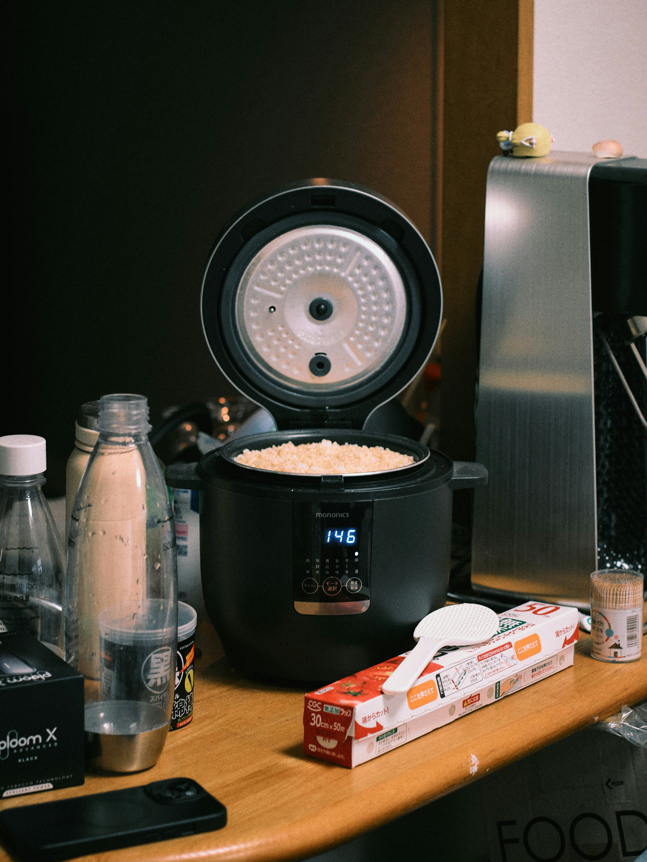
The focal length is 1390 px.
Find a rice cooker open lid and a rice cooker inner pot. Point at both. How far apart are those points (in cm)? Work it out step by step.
Rice cooker open lid: at (320, 303), depth ≈ 119.6 cm
Rice cooker inner pot: at (334, 438), depth ≈ 120.9 cm
Offset across the image ≈ 11.7 cm
Depth offset = 120.9 − 119.6 = 1.3 cm
Total distance = √(offset across the image² + depth offset²) = √(11.7² + 1.3²) = 11.8 cm
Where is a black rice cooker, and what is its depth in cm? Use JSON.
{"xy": [322, 379], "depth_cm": 121.8}
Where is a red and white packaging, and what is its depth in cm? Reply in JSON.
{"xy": [438, 687], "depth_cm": 101.4}
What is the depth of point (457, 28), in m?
1.426
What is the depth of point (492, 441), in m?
1.255
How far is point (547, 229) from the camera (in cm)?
120.9
